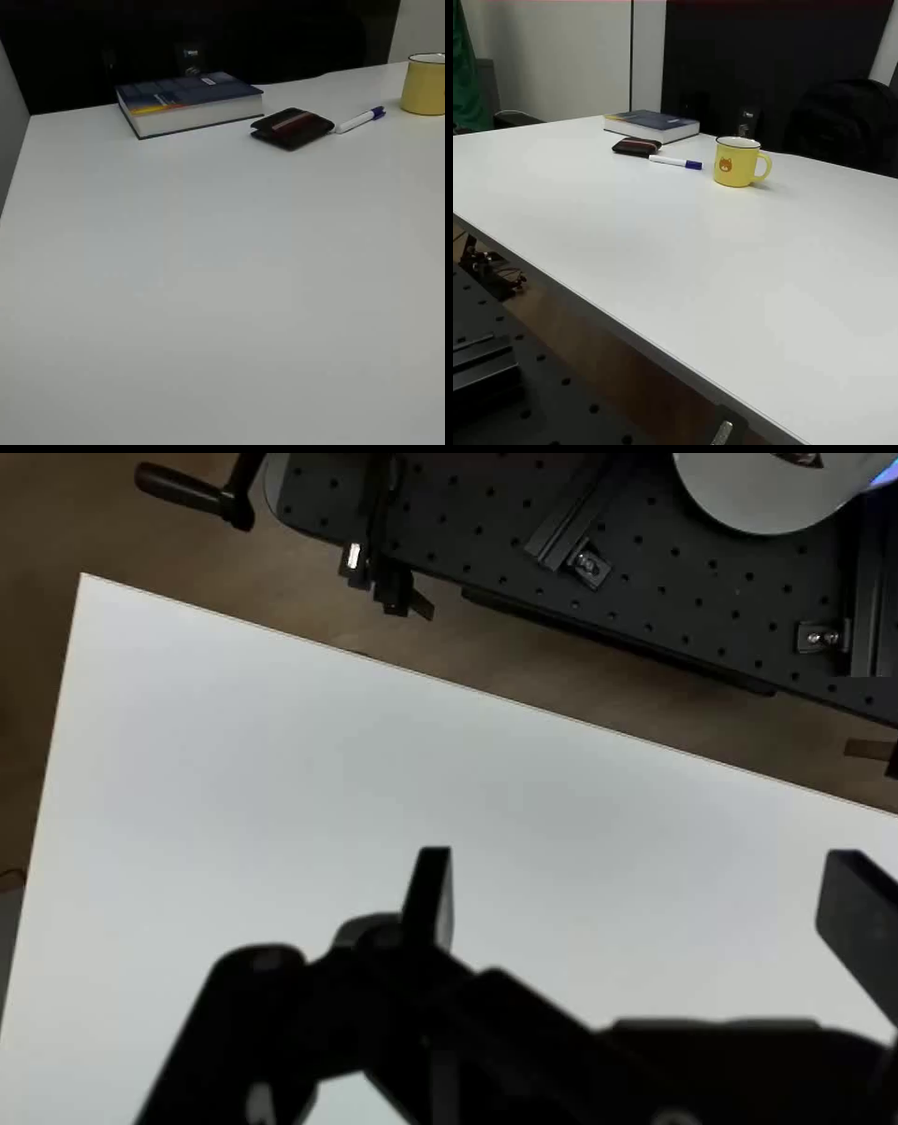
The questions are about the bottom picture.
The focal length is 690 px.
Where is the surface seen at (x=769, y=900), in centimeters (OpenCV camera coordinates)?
(27.9, 9.7, 57.3)

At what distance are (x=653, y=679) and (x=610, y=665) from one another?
8.6cm

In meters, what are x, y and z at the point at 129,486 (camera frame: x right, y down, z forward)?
(-0.629, -0.603, 1.431)

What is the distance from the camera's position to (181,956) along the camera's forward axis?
0.678 m

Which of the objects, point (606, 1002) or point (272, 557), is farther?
point (272, 557)

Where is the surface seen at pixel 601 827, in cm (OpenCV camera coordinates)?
(13.4, 3.4, 58.9)

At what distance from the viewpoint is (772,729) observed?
49.68 inches

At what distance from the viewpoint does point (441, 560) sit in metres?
0.551

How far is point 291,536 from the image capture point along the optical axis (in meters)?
1.385

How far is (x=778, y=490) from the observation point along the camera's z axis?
45.3 cm

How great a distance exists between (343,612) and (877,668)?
3.528 feet

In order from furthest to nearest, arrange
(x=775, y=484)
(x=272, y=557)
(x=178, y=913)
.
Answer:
(x=272, y=557) → (x=178, y=913) → (x=775, y=484)

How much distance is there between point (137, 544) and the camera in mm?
1445

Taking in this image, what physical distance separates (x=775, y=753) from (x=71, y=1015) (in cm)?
117.7

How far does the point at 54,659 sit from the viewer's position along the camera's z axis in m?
1.518

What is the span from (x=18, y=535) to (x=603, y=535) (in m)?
1.423

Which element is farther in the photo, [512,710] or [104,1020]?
[104,1020]

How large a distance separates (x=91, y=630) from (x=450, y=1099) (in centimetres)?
65.3

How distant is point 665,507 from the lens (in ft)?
1.685

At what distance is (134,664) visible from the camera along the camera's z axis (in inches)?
25.16

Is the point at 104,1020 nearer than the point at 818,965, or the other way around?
the point at 818,965

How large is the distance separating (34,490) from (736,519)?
1.489m

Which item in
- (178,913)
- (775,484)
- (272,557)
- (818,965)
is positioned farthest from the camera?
(272,557)
